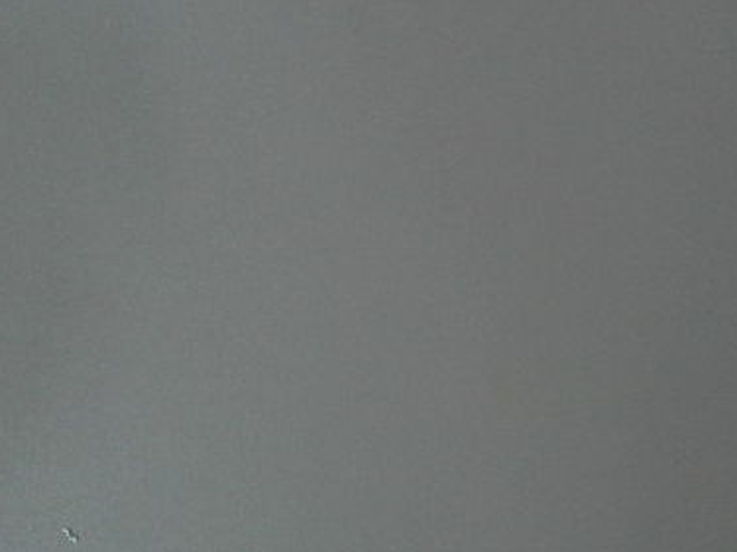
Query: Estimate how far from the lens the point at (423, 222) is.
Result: 341 millimetres
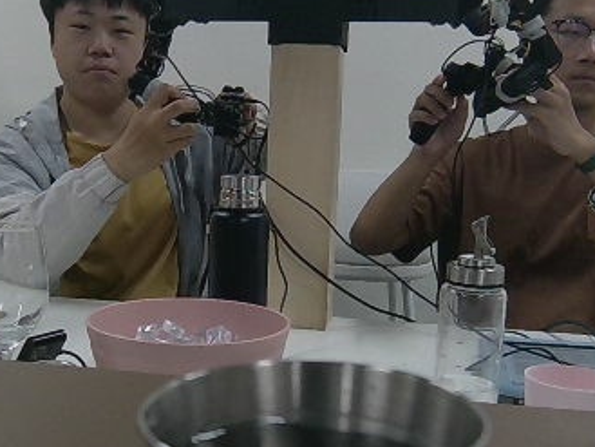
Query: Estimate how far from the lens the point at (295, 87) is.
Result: 1167 millimetres
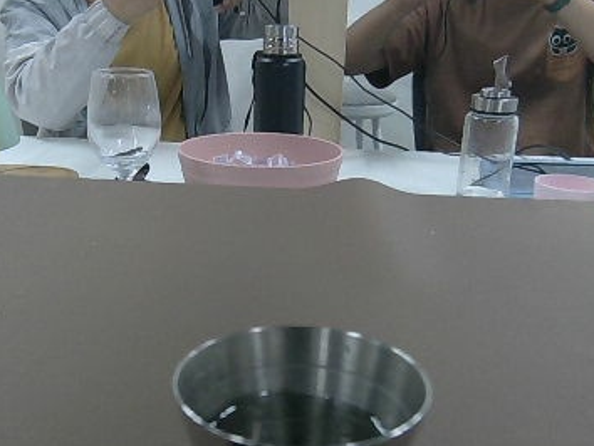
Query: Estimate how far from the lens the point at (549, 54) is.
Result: 1635 millimetres
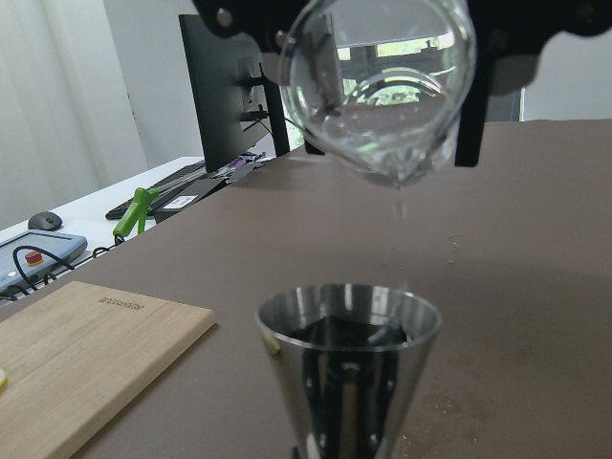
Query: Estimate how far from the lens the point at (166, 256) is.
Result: 668 millimetres
